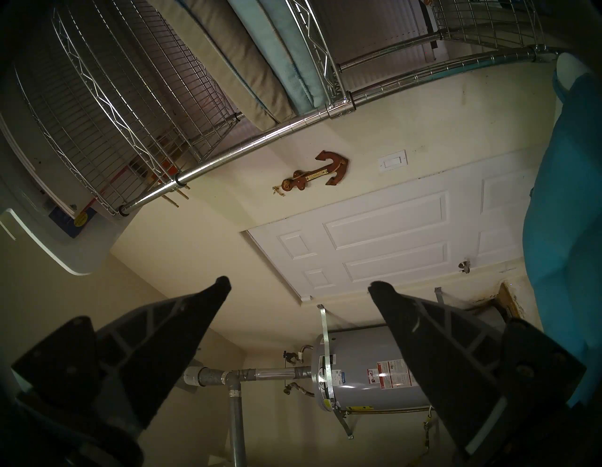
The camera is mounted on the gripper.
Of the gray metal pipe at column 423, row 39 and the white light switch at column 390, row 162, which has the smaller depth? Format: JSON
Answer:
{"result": "gray metal pipe"}
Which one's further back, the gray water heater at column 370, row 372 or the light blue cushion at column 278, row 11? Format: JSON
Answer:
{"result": "gray water heater"}
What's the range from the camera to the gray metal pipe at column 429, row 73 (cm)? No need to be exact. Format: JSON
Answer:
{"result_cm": 30}
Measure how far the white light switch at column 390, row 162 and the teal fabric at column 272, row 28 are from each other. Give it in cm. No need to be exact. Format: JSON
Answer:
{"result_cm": 74}
